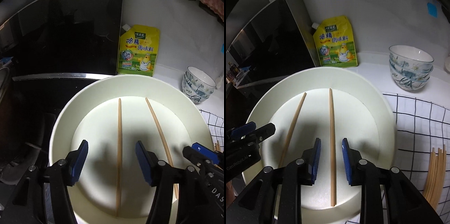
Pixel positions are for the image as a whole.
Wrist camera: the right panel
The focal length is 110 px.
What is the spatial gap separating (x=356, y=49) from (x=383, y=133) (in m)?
0.286

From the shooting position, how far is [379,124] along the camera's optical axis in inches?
6.55

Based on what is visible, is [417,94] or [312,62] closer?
[417,94]

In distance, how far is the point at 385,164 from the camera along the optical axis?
0.113 metres

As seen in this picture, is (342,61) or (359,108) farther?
(342,61)

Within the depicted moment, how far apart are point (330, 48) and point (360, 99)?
20.5 cm

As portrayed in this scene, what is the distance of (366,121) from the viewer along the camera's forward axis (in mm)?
190

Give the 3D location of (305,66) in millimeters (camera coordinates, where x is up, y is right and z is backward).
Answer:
(155, -108, -321)

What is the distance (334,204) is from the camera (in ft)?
0.387

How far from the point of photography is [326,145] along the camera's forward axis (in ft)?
0.585

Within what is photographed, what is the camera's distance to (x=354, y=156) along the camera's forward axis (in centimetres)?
8.7

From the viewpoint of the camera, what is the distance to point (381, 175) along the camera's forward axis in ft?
0.213

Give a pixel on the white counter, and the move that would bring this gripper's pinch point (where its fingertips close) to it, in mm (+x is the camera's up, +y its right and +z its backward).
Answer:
[373, 69], offset (182, 124, -181)

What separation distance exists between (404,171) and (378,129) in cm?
9.9

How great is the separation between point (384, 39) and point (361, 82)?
208 millimetres

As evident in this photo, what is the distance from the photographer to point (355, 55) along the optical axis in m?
0.299

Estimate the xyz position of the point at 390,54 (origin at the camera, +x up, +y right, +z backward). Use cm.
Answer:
(13.7, 12.6, -20.2)

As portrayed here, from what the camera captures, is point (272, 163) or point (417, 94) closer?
point (272, 163)
